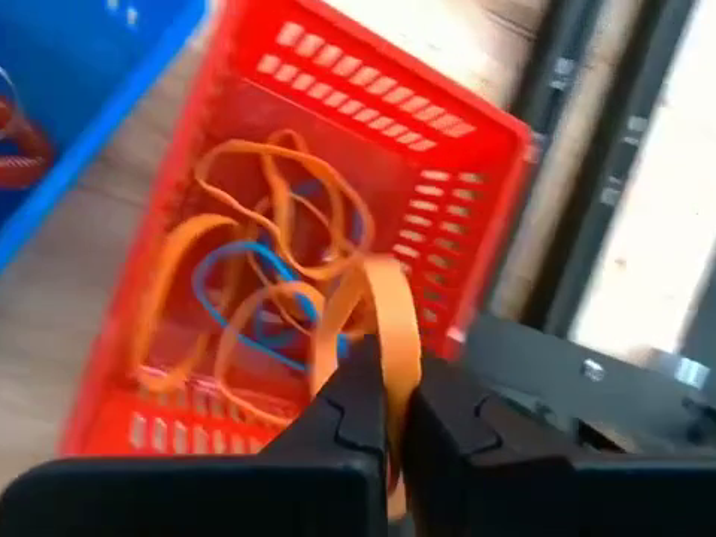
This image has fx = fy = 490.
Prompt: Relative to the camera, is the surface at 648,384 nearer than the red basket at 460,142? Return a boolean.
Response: False

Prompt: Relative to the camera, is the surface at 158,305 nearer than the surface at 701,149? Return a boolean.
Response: True

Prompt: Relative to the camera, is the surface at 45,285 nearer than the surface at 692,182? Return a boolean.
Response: True

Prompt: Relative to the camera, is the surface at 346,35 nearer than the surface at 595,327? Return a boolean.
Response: True

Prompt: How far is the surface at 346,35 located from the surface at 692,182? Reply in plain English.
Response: The straight-line distance between the surface at 346,35 and the surface at 692,182 is 25.6 centimetres.

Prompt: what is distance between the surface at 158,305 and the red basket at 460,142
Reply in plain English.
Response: The actual distance between the surface at 158,305 and the red basket at 460,142 is close to 12.7 centimetres.

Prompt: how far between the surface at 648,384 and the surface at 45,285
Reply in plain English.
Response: As the crow flies, the surface at 648,384 to the surface at 45,285 is 30.2 centimetres.

